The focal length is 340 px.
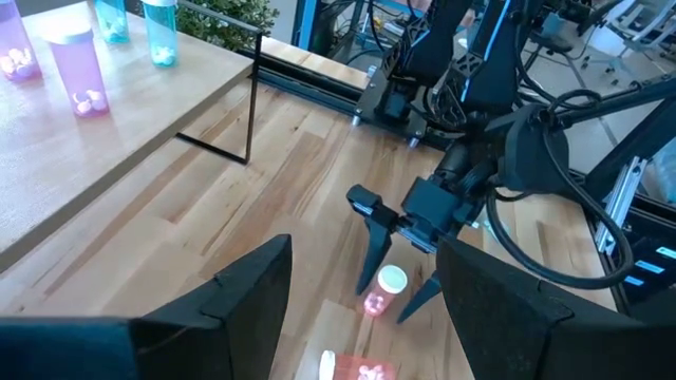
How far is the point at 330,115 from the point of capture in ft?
1.932

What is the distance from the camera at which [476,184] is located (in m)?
0.312

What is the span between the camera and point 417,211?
0.321 m

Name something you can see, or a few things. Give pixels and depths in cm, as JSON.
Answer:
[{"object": "capped pink bottle", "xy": [385, 290], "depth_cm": 31.9}]

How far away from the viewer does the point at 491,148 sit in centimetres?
30.9

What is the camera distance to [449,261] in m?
0.097

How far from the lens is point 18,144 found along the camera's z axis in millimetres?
215

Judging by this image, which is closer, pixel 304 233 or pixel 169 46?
pixel 169 46

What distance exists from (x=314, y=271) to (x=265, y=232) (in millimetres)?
73

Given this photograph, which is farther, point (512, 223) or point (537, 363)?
point (512, 223)

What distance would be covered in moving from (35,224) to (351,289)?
0.269m

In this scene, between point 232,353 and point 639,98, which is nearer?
point 232,353

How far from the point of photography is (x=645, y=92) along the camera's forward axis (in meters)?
0.451

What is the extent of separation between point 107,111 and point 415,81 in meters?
0.435

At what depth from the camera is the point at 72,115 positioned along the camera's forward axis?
0.796ft

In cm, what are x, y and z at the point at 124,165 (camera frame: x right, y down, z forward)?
(-14.5, -1.9, 22.8)

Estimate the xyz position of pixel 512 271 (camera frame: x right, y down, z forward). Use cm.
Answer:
(4.0, 1.8, 7.9)

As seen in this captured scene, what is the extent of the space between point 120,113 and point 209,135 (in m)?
0.229
